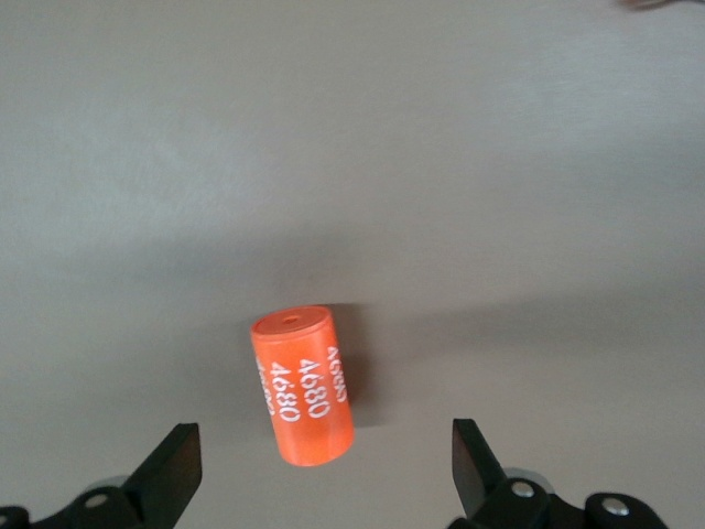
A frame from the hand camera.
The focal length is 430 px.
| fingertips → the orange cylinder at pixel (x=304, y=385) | 6 centimetres. |
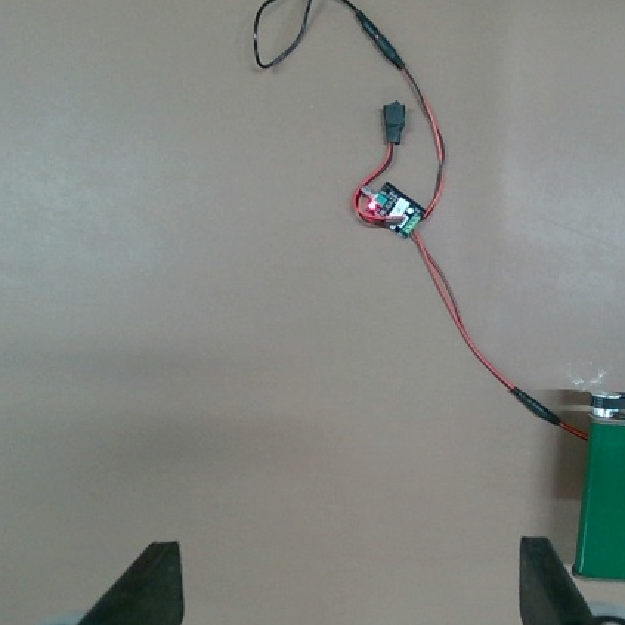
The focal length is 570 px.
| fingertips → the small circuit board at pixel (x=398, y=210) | 44 centimetres. |
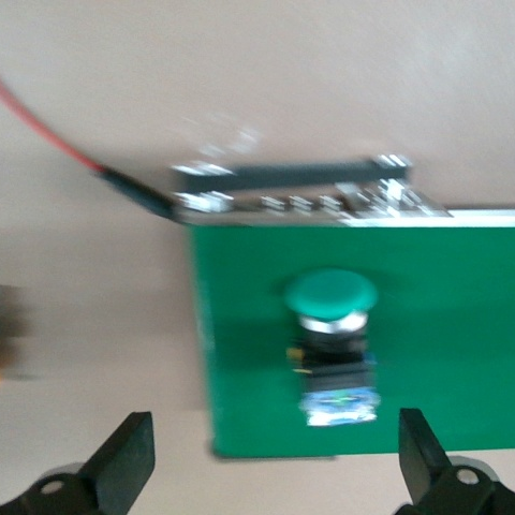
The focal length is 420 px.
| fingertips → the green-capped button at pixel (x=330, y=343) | 6 centimetres. |
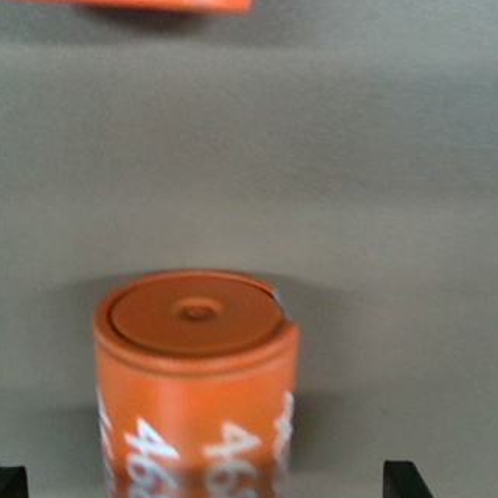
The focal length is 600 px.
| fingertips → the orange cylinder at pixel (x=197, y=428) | 5 centimetres. |
